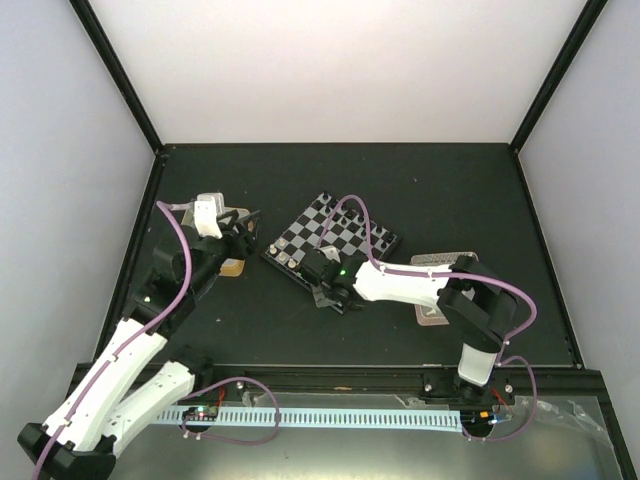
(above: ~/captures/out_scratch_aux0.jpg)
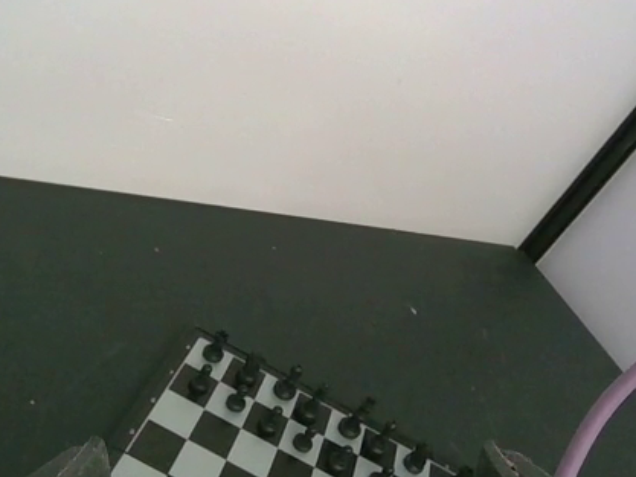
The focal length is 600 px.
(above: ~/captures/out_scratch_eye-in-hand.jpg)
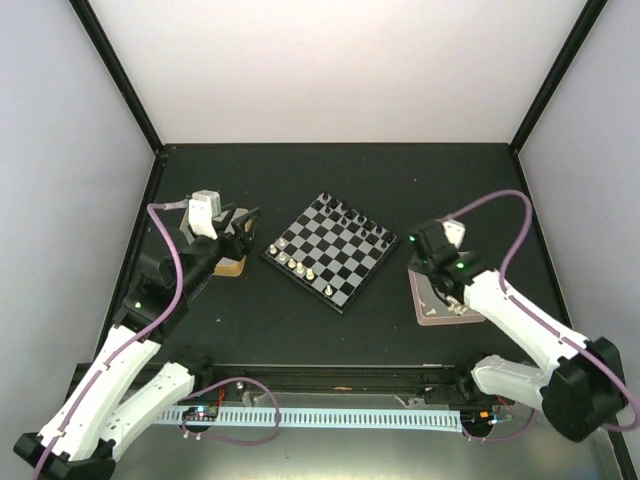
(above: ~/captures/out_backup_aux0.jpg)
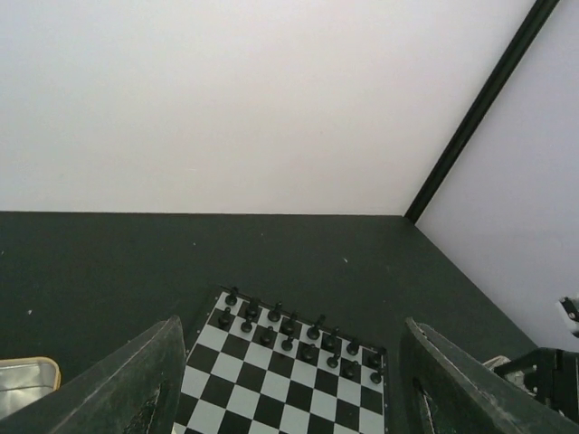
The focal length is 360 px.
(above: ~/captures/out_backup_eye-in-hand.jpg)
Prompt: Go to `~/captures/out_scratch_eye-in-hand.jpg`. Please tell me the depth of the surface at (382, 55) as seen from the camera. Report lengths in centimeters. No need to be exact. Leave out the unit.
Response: 65

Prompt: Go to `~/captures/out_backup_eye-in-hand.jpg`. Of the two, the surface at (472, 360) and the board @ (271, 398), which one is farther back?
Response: board @ (271, 398)

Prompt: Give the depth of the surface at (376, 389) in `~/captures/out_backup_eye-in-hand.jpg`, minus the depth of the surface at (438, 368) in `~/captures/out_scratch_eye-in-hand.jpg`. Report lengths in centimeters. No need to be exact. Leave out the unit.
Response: -16

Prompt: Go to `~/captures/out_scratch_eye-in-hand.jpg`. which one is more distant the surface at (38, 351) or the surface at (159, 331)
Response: surface at (159, 331)

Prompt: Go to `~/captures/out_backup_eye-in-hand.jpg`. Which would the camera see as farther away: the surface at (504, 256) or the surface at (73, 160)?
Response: surface at (504, 256)

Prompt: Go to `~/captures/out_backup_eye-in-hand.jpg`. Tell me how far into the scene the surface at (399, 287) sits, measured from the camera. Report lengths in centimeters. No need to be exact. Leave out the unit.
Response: 70

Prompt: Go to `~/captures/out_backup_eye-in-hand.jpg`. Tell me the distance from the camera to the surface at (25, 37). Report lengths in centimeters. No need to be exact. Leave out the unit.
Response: 43

